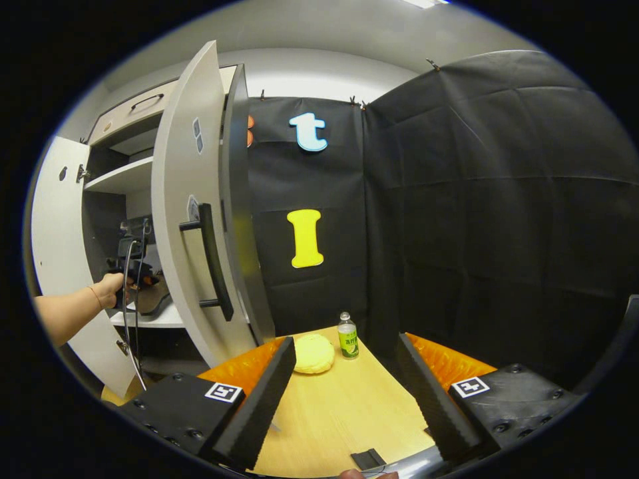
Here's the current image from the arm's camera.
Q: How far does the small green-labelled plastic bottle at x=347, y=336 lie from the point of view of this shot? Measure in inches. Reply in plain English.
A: Seen from the camera, the small green-labelled plastic bottle at x=347, y=336 lies at a depth of 24.9 inches.
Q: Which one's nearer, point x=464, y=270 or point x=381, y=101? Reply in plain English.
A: When point x=464, y=270 and point x=381, y=101 are compared by distance to the camera, the closer is point x=464, y=270.
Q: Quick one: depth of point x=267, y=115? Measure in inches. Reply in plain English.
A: Point x=267, y=115 lies at roughly 37.4 inches from the camera.
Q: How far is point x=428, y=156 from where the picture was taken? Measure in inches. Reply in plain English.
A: The depth of point x=428, y=156 is 27.6 inches.
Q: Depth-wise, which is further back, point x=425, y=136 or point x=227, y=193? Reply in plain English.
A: Of point x=425, y=136 and point x=227, y=193, the one with the larger depth is point x=425, y=136.
